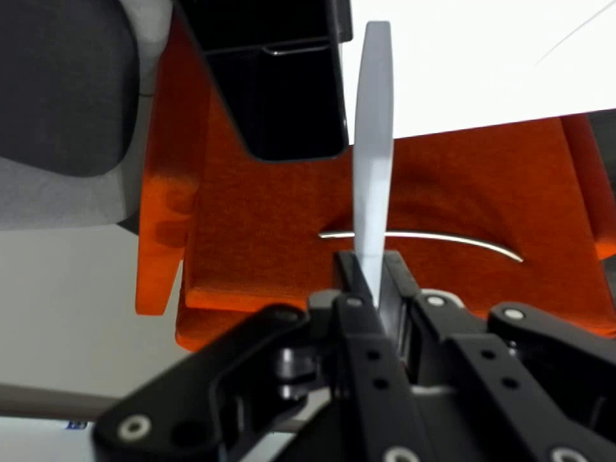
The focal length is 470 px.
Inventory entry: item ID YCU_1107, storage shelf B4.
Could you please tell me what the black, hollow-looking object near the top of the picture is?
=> A black open box or container
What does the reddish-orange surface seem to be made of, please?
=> It seems to be covered in a soft, velvety fabric.
Check whether the distance from the camera to the box @ (283, 110) exceeds 20 cm.
=> yep
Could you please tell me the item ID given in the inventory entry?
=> YCU_1107
What's the depth of the point at (420, 188) in this frame, in centimetres? Tell me briefly.
=> 76.1 cm or so.
Tell me how much more distant the point at (413, 203) is than the point @ (375, 121). [centimetres] Tell me briefly.
=> Close to 60.5 cm.
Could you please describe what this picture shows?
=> A robot gripper is held over a reddish-orange cushioned seat with a thin curved metallic object, a black box-like container and a white sheet or board on it.
